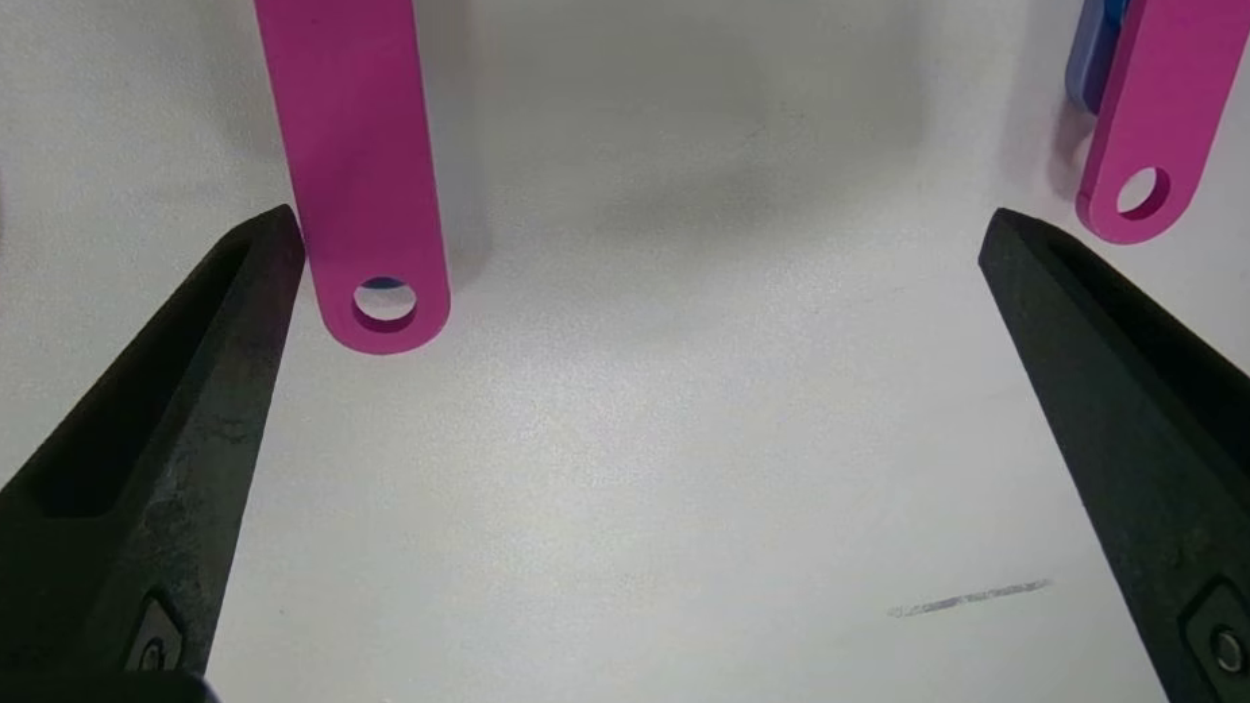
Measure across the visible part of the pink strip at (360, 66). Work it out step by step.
Physical size ≈ 1.9 cm
Opposite edges: (271, 79), (418, 59)
Size in pixels = sqrt((418 - 271)^2 + (79 - 59)^2) = 148 px
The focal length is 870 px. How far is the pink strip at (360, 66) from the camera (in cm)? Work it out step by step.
Depth = focal length * physical size / size in pixels = 870 * 1.9 / 148 = 11.2 cm
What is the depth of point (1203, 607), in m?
0.08
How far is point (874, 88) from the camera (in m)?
0.14
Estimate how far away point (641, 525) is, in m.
0.17
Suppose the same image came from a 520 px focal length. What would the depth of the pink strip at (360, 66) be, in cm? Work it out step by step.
Depth = focal length * physical size / size in pixels = 520 * 1.9 / 148 = 6.7 cm
